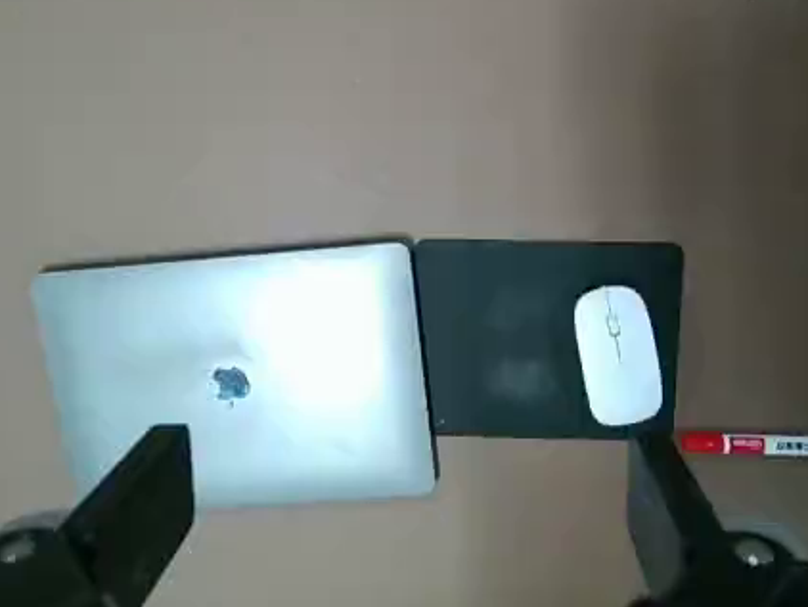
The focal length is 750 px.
<question>Can you estimate how long the silver laptop near <284, 357> is? [cm]</question>
<answer>30.5 centimetres</answer>
<question>the silver laptop near <284, 357>, width
[cm]</question>
<answer>21.1 centimetres</answer>
